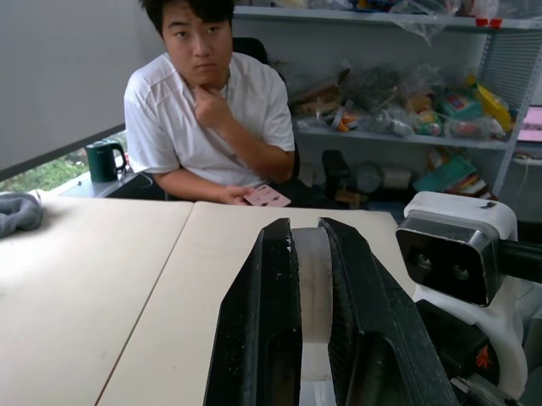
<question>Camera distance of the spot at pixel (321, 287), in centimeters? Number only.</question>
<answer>7.9</answer>
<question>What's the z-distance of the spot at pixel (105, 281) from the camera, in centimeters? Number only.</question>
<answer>43.0</answer>
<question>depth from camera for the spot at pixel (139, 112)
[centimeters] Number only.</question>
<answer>84.9</answer>
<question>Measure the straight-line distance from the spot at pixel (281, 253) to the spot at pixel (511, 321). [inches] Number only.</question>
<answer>5.6</answer>
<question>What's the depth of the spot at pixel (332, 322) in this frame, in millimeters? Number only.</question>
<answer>78</answer>
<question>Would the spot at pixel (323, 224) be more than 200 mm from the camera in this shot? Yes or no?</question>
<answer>no</answer>
